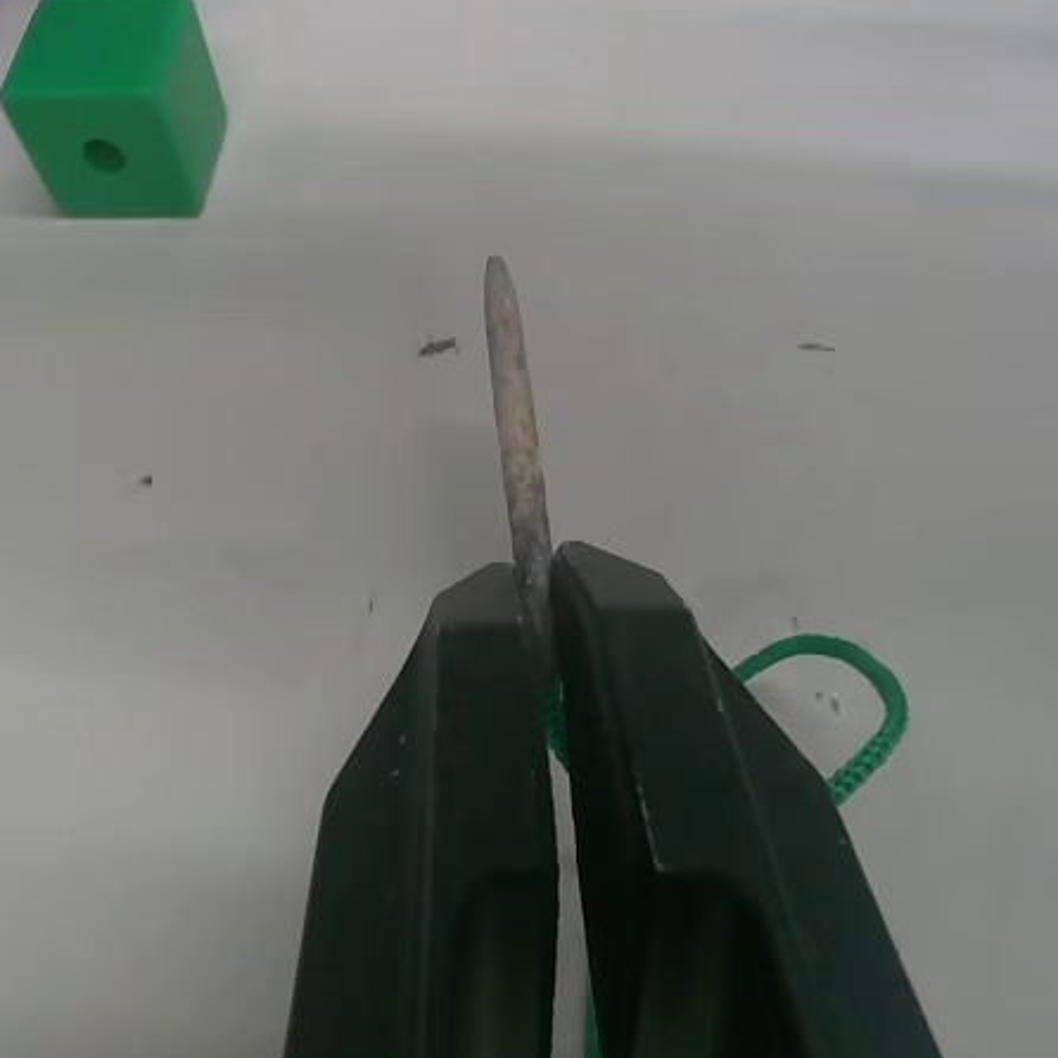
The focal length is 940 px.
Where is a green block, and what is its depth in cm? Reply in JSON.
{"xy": [115, 110], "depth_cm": 15.7}
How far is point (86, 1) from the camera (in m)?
0.166
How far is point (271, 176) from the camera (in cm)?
18.2
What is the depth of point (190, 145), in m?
0.170
